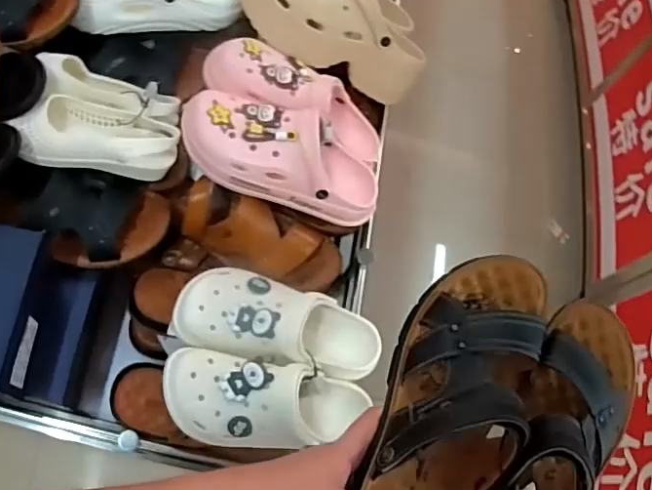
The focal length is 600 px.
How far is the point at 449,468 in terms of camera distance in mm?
435

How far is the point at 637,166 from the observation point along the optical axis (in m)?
1.66

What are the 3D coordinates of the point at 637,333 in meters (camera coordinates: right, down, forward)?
(0.840, 0.194, 1.435)

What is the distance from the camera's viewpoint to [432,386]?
46.0cm

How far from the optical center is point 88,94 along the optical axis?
0.68 metres

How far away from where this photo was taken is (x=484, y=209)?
6.350ft

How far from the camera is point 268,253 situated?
75.4 centimetres

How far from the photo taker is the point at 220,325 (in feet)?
2.10

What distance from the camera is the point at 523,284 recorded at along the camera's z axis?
1.537ft

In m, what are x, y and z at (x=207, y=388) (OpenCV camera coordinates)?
(-0.125, 0.150, 0.610)

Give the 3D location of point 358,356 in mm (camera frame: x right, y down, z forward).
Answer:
(39, 129, 690)

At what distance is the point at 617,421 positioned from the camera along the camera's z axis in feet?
1.42

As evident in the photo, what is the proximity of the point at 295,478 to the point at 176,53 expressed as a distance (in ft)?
2.15
